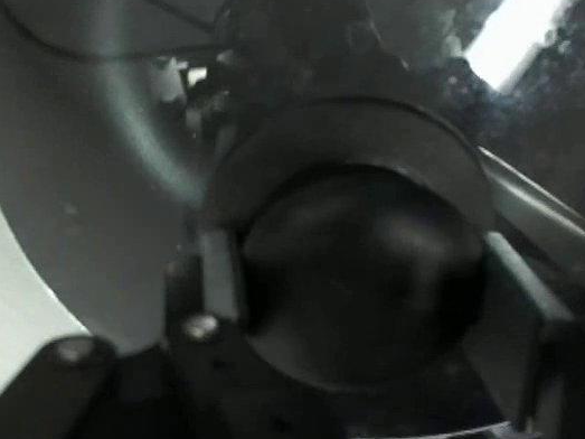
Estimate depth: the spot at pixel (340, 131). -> 17.1 cm
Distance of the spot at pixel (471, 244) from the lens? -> 16.1 cm
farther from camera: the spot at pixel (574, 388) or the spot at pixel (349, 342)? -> the spot at pixel (349, 342)
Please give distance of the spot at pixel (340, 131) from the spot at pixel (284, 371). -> 5.0 cm
